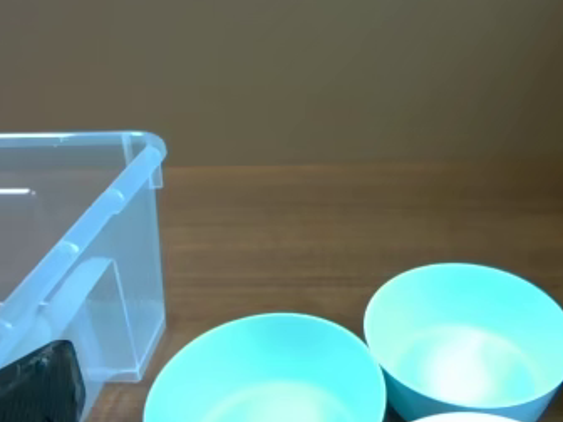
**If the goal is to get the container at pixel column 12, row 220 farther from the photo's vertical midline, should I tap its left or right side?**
right

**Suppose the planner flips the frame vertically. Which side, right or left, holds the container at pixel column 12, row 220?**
left

